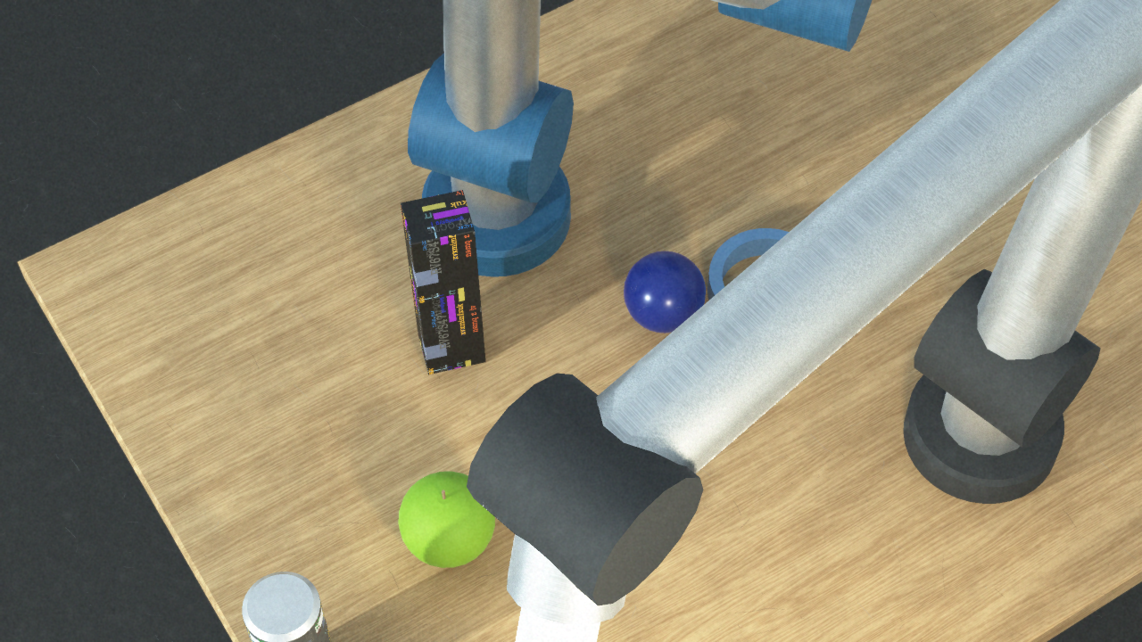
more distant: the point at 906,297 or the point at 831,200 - The point at 906,297.
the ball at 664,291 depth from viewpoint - 1.54 m.
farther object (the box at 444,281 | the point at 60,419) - The point at 60,419.
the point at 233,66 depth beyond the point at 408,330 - 1.34 m.
